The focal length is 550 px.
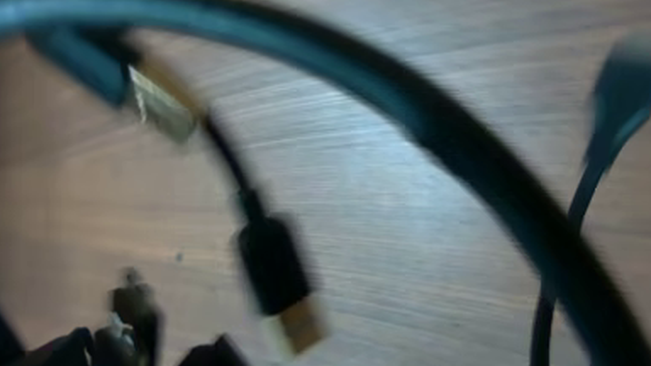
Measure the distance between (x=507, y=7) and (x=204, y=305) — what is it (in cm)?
35.8

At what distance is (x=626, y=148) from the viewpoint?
0.26m

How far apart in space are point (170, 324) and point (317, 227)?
228 millimetres

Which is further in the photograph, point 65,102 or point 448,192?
point 65,102

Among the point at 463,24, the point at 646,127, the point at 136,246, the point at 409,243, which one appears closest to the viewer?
the point at 646,127

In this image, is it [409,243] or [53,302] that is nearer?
[409,243]

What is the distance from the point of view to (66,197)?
2.292ft

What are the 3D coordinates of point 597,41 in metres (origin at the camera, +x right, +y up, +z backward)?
(0.134, 0.070, -0.263)

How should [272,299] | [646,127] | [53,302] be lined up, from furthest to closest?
1. [53,302]
2. [646,127]
3. [272,299]

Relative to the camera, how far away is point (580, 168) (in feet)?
0.89

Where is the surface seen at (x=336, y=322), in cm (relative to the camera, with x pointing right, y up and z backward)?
(0.8, -9.8, -39.1)

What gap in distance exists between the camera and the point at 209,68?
484 mm

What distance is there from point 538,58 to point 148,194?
40.9cm

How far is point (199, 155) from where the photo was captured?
49.8 centimetres

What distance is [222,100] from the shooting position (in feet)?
1.55

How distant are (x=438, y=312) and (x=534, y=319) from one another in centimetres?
6.0

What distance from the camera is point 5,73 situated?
2.741ft

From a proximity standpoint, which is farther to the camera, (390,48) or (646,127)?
(390,48)

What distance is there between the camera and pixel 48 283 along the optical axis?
0.74 meters

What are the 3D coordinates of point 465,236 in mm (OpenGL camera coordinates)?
(81, -31, -318)

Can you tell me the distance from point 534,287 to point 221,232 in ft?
0.90

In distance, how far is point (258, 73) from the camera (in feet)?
1.43

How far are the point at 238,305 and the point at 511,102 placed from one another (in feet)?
0.94
